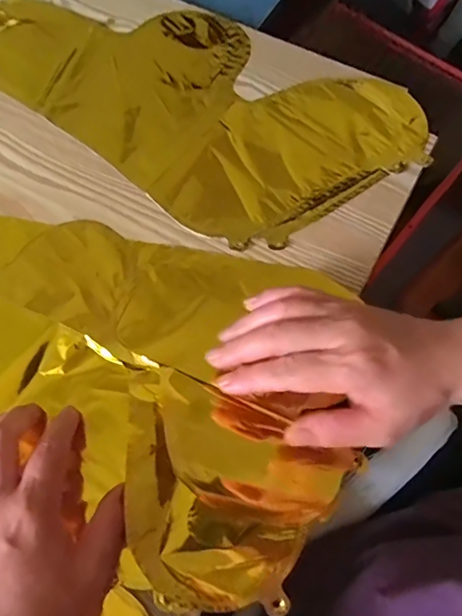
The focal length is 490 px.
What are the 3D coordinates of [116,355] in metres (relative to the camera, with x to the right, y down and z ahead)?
(-0.079, 0.033, 0.334)

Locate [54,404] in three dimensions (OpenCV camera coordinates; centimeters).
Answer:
(-11.9, 6.5, 32.4)

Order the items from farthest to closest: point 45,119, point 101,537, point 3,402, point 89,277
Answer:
point 45,119 → point 89,277 → point 3,402 → point 101,537

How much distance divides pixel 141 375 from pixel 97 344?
0.04 m

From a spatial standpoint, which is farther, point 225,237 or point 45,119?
point 45,119

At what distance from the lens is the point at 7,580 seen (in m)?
0.23

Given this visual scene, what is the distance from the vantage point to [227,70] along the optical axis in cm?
47.1

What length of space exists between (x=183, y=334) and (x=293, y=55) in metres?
0.30

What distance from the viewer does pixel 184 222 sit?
0.40 metres

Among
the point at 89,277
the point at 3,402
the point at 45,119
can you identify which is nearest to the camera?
the point at 3,402

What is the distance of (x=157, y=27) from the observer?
488 millimetres

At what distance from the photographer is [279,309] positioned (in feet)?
1.01

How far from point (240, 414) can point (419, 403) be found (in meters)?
0.11

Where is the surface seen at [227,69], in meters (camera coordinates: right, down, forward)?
(-0.004, -0.223, 0.472)

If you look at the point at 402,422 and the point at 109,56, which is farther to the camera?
the point at 109,56

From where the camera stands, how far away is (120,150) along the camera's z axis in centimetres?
42.6

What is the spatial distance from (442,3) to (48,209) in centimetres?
181.4

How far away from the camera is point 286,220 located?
402 mm

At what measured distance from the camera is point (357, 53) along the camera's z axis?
0.96 m

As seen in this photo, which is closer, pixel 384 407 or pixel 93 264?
pixel 384 407

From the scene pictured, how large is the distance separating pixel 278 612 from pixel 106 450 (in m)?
0.14

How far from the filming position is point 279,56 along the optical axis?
0.48 m

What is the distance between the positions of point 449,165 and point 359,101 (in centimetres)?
61.8
